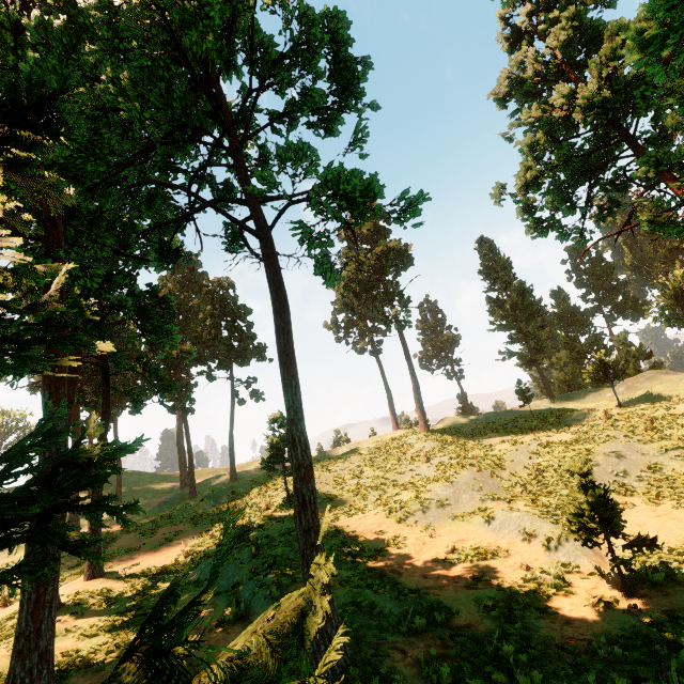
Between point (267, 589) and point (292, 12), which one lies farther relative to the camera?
point (267, 589)

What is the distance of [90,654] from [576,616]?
13.8m

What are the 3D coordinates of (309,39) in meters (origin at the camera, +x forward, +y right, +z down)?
(7.98, -0.76, -7.07)

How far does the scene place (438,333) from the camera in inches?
2210

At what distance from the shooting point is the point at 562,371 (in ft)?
184

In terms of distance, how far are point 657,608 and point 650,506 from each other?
24.7 feet

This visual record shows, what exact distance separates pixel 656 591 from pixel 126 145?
18674mm

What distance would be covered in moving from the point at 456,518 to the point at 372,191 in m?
15.9

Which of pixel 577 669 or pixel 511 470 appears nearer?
pixel 577 669

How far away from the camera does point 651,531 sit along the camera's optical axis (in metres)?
12.3

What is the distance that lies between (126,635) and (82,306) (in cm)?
1256

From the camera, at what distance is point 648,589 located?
9281 millimetres

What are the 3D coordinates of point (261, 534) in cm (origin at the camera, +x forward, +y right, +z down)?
(1656, -391, 934)

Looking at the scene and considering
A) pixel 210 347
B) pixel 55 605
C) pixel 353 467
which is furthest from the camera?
pixel 210 347

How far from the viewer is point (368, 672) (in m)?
7.12

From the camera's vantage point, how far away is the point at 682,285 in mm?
42281

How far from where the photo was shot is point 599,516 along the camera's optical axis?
965 cm

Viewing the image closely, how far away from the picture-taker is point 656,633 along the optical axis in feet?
25.1

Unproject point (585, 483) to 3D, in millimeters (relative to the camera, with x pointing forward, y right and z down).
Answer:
(9594, 6821, 3972)

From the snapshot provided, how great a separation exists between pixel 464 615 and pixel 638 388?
3797 centimetres

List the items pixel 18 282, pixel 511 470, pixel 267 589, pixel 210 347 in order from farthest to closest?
pixel 210 347 > pixel 511 470 > pixel 267 589 > pixel 18 282

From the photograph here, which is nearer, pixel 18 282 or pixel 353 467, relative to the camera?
pixel 18 282

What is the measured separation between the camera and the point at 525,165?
14.1m
